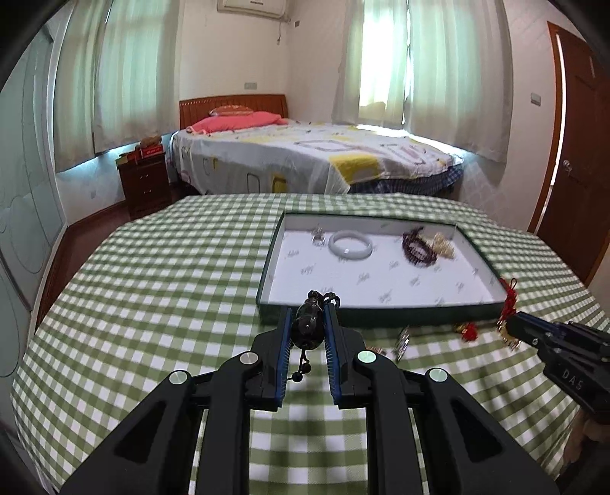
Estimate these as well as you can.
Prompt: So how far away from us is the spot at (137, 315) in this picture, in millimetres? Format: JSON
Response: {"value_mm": 230}

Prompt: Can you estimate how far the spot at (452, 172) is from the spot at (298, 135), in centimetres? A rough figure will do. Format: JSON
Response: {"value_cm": 108}

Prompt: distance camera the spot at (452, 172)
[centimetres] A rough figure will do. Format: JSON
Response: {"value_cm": 133}

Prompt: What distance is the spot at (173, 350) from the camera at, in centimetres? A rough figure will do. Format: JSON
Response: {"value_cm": 20}

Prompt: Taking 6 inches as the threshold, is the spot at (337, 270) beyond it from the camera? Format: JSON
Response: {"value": true}

